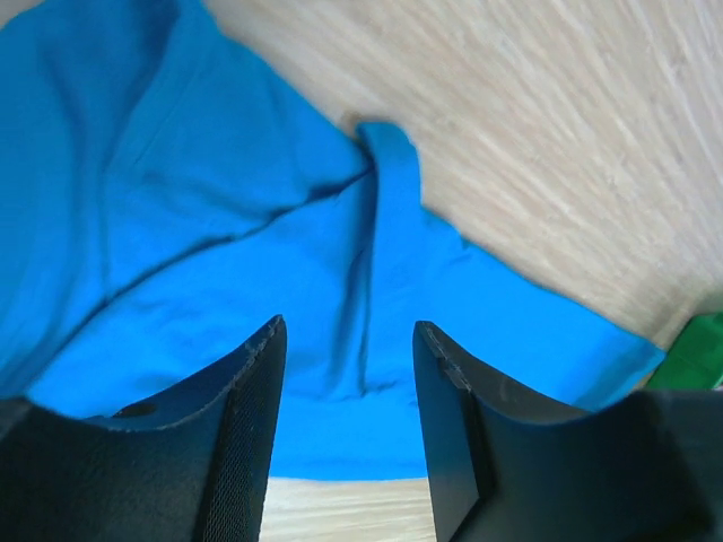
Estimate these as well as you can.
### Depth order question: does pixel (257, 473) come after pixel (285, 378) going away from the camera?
nope

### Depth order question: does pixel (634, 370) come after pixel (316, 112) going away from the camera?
yep

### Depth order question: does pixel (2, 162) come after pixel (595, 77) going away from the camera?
nope

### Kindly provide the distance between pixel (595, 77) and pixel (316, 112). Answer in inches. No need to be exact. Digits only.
7

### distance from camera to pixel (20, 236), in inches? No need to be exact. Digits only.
6

